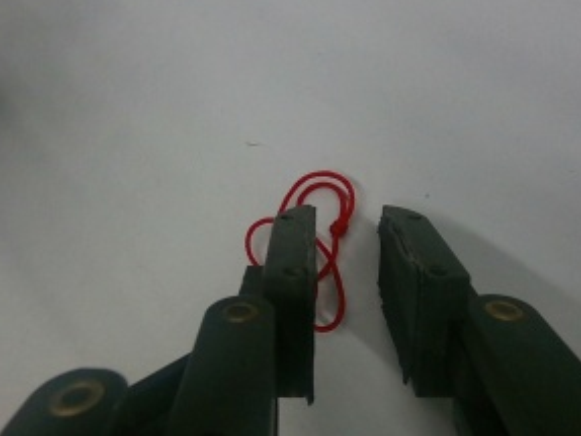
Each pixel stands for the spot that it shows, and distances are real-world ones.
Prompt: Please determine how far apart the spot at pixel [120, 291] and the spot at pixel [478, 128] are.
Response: 0.112 m.

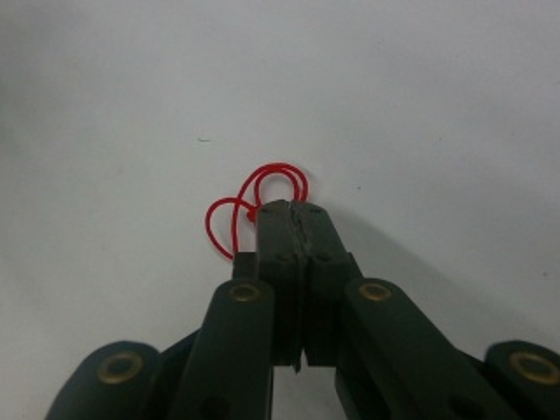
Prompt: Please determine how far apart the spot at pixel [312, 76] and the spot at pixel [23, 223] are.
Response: 0.121 m.

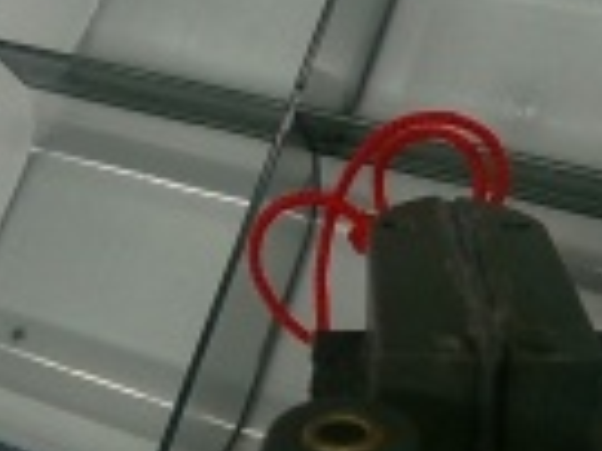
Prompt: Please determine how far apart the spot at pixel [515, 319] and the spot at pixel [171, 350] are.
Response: 0.095 m.

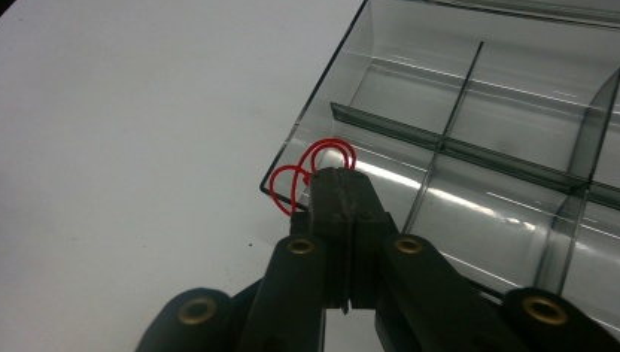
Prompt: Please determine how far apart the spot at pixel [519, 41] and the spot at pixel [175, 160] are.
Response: 0.220 m.

